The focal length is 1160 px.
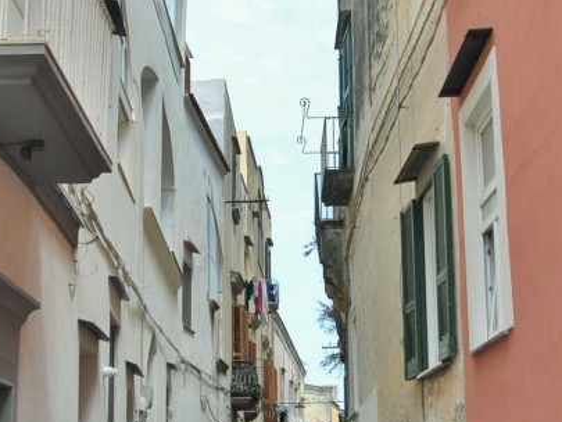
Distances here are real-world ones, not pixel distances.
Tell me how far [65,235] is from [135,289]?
4.19 metres

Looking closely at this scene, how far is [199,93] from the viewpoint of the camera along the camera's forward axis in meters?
27.0

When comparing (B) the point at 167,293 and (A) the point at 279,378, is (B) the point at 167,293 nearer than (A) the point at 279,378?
Yes

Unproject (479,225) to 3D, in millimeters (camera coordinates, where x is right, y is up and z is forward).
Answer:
(1554, -115, 9050)

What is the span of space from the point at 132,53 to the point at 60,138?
20.7 feet

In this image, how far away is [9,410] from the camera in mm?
6792

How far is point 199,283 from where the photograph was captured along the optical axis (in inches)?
820

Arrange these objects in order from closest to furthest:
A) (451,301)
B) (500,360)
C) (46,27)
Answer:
(46,27), (500,360), (451,301)

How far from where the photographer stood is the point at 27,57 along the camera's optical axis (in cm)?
585

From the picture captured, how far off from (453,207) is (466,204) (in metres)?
0.48

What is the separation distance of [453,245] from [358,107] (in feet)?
25.0

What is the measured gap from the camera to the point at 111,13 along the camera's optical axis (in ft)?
34.1

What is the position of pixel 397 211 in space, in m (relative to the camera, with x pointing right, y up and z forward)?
(1.30, -0.01, 12.95)

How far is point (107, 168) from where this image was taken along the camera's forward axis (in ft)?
25.5

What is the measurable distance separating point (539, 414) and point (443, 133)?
3611 mm

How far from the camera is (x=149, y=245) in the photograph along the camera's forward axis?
14.5 meters

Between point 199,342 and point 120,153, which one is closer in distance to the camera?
point 120,153

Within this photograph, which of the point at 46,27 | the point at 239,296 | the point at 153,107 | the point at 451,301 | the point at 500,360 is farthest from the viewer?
the point at 239,296

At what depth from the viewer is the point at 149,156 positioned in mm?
14658

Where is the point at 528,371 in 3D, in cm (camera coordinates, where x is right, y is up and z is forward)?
(160, -104, 745)

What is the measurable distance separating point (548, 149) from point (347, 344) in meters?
14.0

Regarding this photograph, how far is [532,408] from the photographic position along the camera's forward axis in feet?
24.2

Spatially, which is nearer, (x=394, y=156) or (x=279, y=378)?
(x=394, y=156)
